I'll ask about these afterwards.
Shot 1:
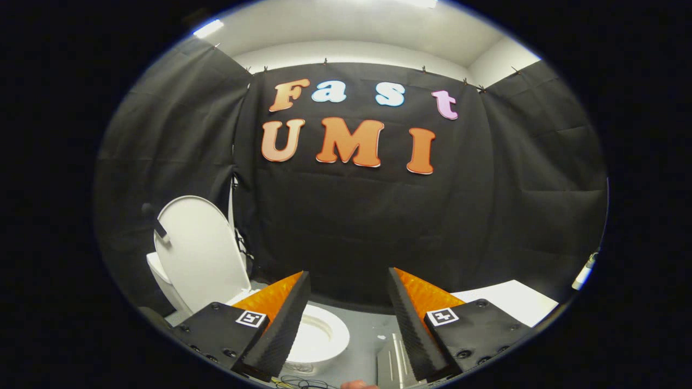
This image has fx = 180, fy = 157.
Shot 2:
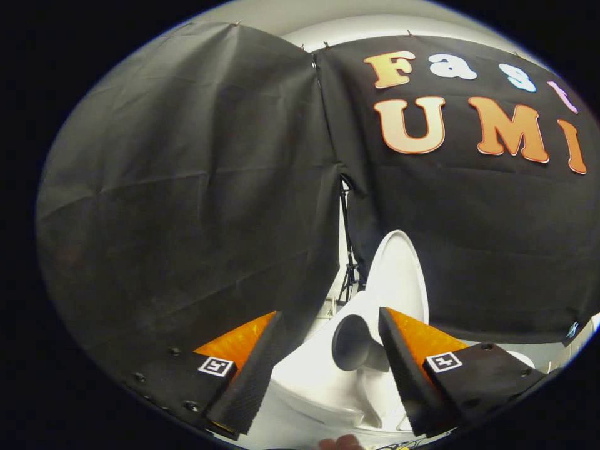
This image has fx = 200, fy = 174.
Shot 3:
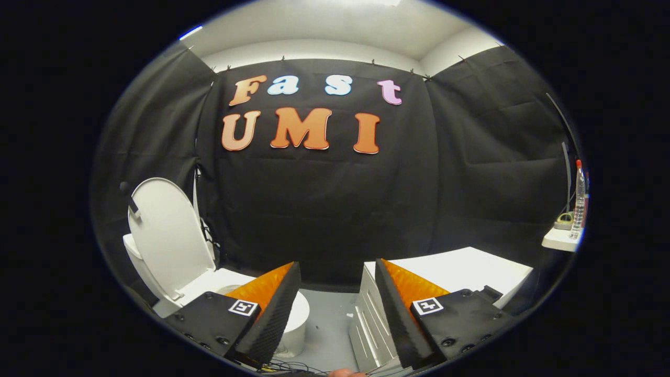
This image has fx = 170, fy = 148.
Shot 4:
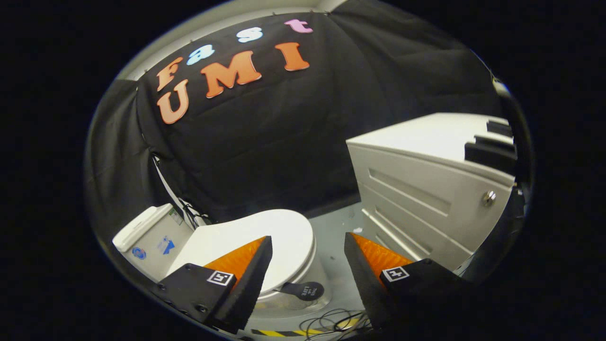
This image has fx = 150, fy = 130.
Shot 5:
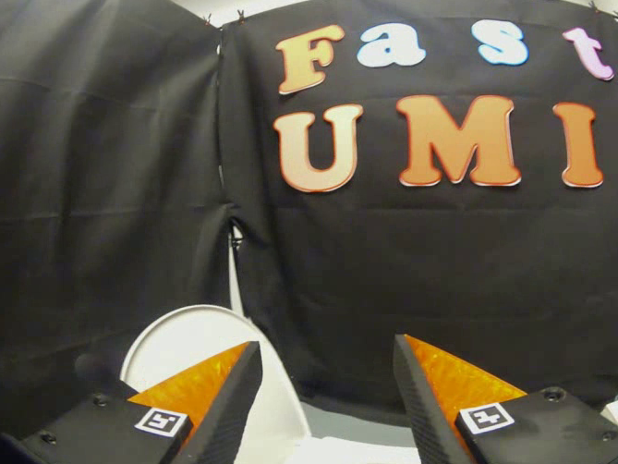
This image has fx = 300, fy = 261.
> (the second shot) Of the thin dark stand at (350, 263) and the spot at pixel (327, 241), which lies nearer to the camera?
The spot at pixel (327, 241).
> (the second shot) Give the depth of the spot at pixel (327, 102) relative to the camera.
1058 mm.
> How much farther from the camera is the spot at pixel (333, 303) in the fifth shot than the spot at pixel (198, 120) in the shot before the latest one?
346 mm.
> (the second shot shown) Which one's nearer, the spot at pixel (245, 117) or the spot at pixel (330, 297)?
The spot at pixel (245, 117).
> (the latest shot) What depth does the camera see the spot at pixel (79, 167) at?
704 mm.
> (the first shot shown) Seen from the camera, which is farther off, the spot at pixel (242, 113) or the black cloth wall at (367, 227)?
The spot at pixel (242, 113).
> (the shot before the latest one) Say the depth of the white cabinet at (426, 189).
185 mm.
